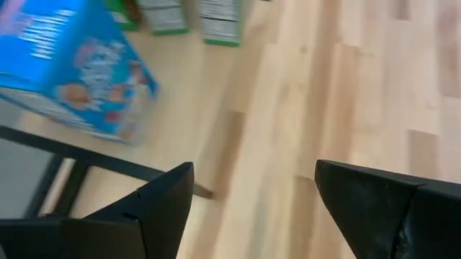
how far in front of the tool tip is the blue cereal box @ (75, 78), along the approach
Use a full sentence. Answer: The forward distance from the fingertips along the approach axis to the blue cereal box is 1.7 in.
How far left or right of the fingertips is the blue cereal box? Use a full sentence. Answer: The arm's lateral step to align the jaws with the blue cereal box is 4.1 in left.
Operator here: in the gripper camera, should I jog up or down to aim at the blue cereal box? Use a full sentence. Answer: In the gripper's camera frame, the direction toward the blue cereal box is up.
